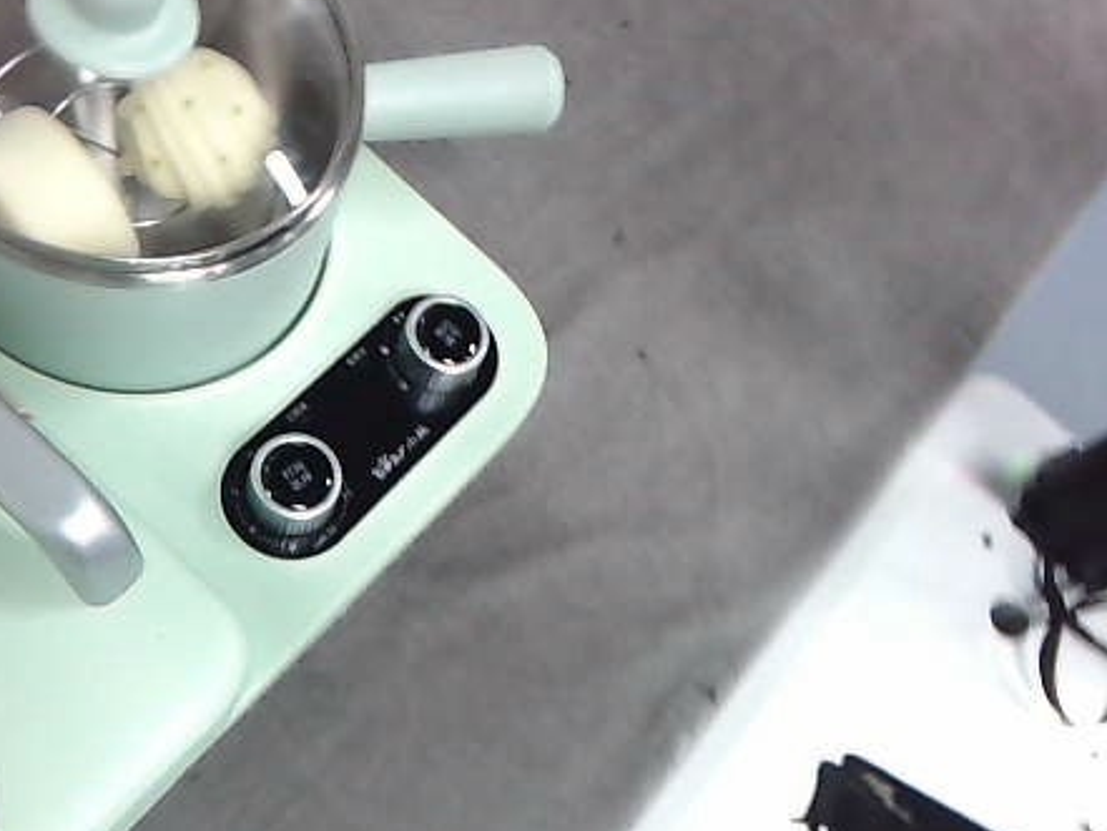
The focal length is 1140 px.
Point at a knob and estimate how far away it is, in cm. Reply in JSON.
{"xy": [294, 478], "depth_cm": 40.3}
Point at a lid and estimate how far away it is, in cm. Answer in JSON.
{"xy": [166, 69], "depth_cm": 33.6}
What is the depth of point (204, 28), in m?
0.381
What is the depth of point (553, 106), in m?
0.430
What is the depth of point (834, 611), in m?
0.514
